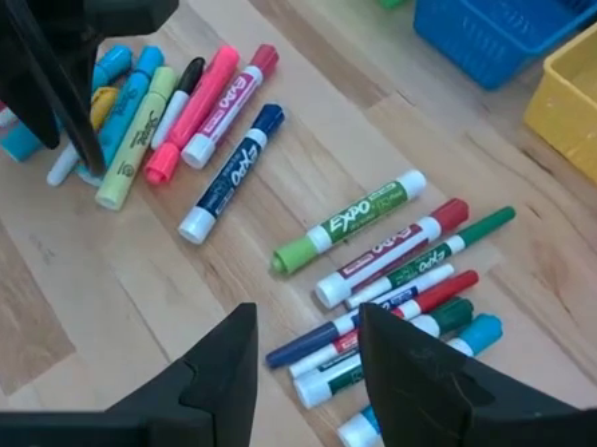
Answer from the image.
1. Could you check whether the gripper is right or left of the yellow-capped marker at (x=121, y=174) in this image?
right
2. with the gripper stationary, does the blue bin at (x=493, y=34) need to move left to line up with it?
Yes
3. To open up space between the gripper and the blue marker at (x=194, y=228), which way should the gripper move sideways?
right
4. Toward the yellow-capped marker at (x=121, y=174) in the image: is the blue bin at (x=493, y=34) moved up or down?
down
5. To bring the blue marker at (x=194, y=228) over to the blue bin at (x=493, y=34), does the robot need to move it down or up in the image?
up
